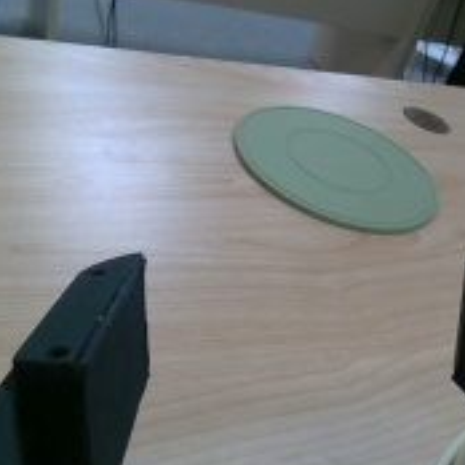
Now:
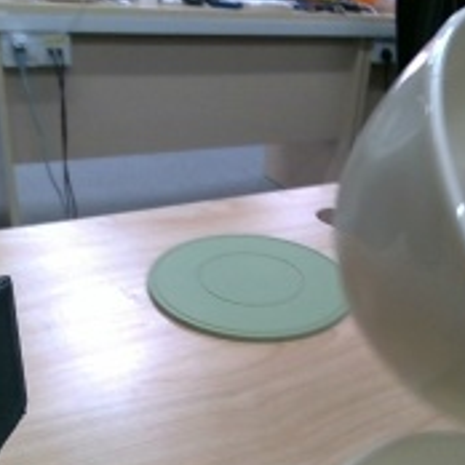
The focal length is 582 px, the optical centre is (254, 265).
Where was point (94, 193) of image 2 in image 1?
[135, 30]
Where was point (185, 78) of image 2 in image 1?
out of view
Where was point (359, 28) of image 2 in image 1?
out of view
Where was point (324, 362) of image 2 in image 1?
[406, 263]
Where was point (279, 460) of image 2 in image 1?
[360, 348]
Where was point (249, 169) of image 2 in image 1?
[296, 47]
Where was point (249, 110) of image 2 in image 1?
out of view
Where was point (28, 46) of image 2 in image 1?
out of view
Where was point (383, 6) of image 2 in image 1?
out of view
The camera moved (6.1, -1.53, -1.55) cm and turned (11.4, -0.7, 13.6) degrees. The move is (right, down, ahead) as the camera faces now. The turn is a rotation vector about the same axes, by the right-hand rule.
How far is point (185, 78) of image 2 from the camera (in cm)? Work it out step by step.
Same point in image 1: out of view, so can't triangulate
Depth by eye ≈ 164.0 cm
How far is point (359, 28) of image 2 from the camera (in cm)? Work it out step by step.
Same point in image 1: out of view, so can't triangulate
Depth by eye ≈ 183.0 cm
